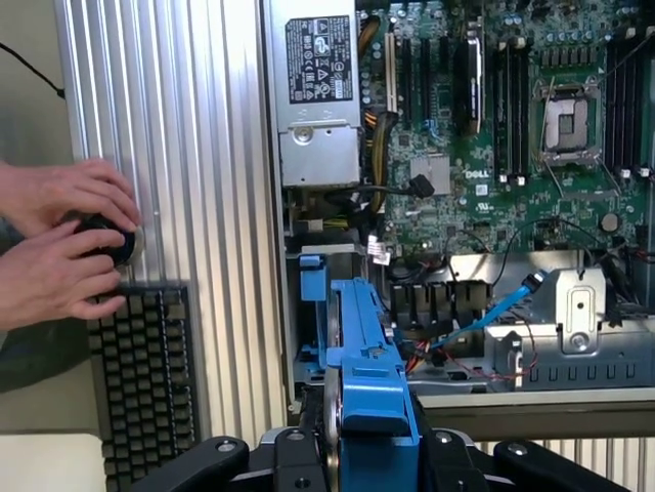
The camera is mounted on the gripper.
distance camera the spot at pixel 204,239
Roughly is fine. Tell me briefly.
I'd say 20 inches.
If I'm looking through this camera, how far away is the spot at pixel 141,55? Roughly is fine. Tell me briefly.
Roughly 19 inches.
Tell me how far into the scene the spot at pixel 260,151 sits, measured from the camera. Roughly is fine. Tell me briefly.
It's about 20 inches away.
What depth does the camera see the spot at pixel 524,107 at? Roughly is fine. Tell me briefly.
18 inches from the camera.
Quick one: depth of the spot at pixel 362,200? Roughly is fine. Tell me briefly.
Its depth is about 19 inches.
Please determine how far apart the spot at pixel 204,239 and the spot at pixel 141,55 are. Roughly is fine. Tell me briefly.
The distance is about 9 inches.
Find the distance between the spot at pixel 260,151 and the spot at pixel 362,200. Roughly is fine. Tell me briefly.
Around 6 inches, point to point.
